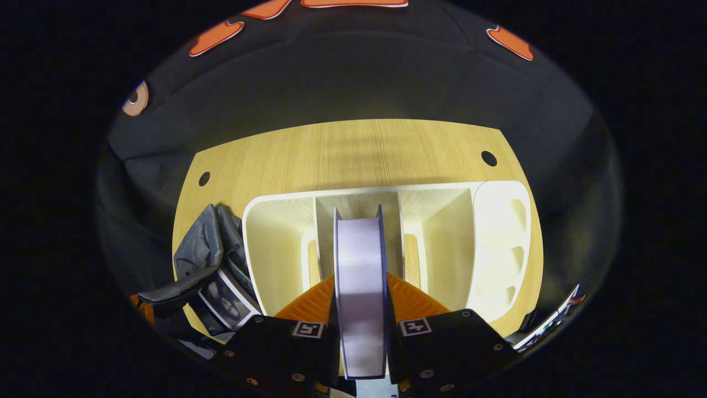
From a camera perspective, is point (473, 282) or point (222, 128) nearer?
point (473, 282)

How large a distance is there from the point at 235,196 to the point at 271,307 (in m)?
0.332

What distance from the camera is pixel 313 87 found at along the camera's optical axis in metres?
0.311

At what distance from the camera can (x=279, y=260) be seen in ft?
0.772

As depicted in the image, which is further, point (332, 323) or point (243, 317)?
point (243, 317)

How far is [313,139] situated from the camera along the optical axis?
0.421 m

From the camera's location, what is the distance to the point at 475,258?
0.144m

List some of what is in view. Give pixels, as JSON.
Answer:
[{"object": "schoolbag", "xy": [204, 249]}]

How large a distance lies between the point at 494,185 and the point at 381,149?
28.9 centimetres

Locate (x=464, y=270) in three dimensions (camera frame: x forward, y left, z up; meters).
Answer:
(0.164, -0.129, -0.088)

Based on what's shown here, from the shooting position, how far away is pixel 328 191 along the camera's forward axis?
0.540 feet

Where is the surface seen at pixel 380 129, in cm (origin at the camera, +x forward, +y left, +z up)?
(42.6, -6.9, 22.1)

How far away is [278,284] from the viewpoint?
0.704 feet

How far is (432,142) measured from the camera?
0.402 m

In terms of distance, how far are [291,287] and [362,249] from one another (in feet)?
0.676

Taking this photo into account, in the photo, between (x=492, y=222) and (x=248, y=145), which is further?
(x=248, y=145)

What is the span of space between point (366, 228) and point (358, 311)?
73 mm

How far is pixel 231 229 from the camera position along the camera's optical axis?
0.316 metres
